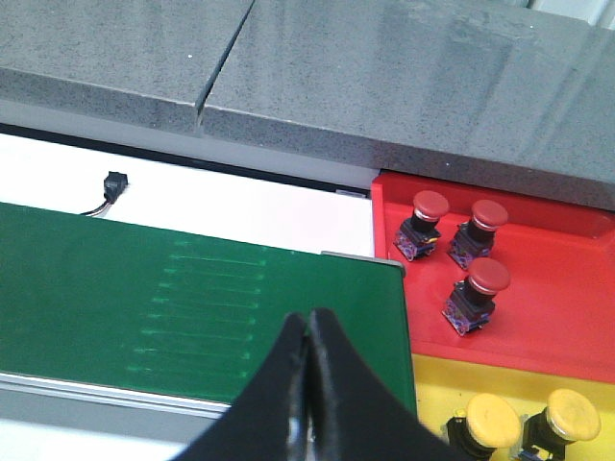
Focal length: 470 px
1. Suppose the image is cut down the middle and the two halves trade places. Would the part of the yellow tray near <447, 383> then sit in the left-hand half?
yes
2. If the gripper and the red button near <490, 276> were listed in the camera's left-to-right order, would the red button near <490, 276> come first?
no
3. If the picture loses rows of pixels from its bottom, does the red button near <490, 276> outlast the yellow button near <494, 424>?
yes
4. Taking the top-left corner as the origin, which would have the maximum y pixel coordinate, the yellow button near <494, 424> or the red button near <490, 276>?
the yellow button
